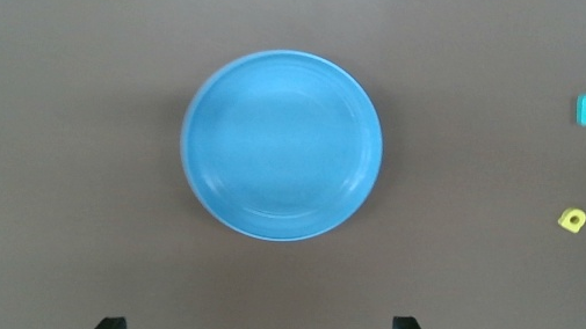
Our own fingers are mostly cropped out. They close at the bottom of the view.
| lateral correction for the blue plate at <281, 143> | 2mm right |
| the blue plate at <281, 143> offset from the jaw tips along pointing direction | 304mm |
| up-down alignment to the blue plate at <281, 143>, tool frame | 50mm up |
